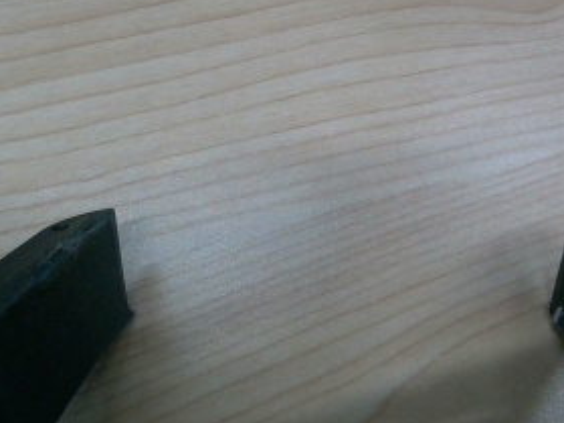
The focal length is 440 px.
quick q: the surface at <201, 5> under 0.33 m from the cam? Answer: yes
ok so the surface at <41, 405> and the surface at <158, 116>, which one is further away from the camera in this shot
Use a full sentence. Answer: Of the surface at <41, 405> and the surface at <158, 116>, the camera is farther from the surface at <158, 116>.
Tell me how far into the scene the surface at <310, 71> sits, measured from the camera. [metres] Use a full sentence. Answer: The range from the camera to the surface at <310, 71> is 0.126 m.
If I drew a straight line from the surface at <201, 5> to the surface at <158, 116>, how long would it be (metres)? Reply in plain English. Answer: Straight-line distance, the surface at <201, 5> to the surface at <158, 116>: 0.043 m.
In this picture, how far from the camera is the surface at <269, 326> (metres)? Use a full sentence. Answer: The distance between the lens and the surface at <269, 326> is 0.096 m.
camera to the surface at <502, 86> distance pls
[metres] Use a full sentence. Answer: The surface at <502, 86> is at a depth of 0.122 m.
